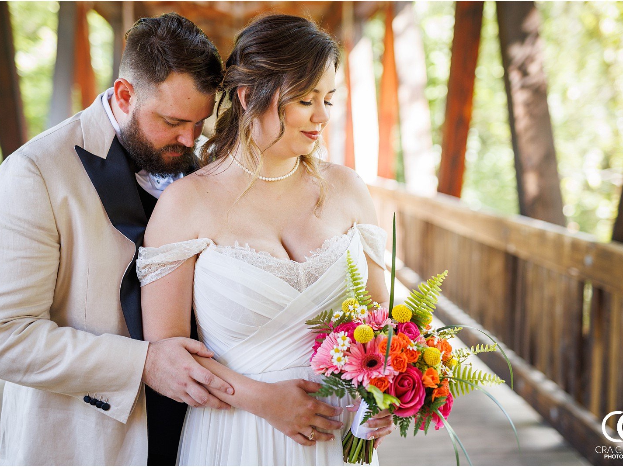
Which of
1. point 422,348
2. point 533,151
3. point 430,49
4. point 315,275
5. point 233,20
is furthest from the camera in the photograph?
point 430,49

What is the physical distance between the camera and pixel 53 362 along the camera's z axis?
1.55m

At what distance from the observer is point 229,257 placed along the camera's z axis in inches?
66.8

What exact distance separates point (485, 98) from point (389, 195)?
8.93 meters

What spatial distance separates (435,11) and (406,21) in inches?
332

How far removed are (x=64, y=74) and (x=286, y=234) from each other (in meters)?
6.35

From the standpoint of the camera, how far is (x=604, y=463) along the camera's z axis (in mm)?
2983

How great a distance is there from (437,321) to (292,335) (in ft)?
12.9

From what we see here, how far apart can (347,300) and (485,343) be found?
309cm

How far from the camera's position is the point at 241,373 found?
1776 millimetres

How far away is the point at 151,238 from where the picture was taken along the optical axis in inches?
66.6

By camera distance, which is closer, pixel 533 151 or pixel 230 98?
pixel 230 98

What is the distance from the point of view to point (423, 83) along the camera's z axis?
685 cm

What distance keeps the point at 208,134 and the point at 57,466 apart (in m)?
1.31

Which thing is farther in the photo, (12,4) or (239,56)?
(12,4)

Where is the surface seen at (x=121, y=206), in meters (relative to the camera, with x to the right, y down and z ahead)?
(-0.53, -0.08, 1.70)

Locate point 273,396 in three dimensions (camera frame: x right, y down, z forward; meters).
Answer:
(-0.10, 0.44, 1.64)

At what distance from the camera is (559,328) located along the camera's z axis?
3530mm

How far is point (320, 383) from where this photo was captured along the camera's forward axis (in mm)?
1642

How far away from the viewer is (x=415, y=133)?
684cm

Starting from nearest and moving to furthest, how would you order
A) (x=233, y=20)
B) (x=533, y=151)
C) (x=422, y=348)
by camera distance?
(x=422, y=348)
(x=533, y=151)
(x=233, y=20)

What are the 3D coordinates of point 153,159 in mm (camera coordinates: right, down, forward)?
(-483, -228, 1846)

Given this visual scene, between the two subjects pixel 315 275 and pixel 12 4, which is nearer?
pixel 315 275
